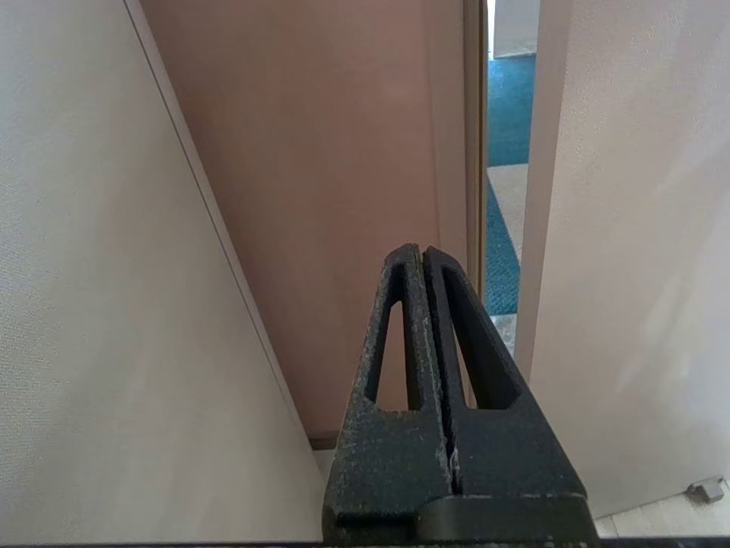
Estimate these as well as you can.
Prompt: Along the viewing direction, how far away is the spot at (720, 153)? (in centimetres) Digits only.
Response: 38.9

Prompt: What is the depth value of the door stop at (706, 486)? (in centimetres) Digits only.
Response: 79.1

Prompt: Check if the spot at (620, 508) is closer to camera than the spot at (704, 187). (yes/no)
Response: no

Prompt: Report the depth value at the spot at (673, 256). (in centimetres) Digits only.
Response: 45.4

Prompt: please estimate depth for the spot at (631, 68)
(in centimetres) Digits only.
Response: 33.7

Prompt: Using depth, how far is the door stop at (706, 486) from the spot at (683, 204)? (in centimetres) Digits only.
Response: 62.2

